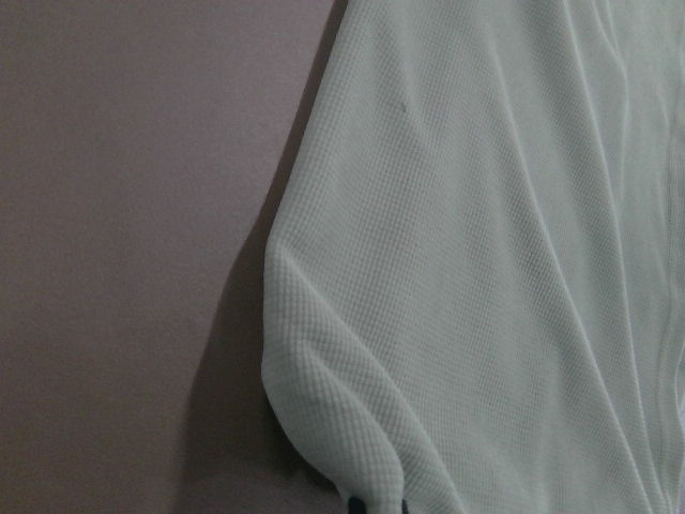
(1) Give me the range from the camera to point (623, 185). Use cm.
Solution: 33.2 cm
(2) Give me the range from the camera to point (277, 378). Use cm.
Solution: 15.9 cm
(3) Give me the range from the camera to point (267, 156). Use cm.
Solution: 17.7 cm
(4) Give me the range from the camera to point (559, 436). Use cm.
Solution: 25.7 cm
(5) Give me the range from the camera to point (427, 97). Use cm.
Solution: 22.5 cm
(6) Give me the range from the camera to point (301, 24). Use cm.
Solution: 19.2 cm
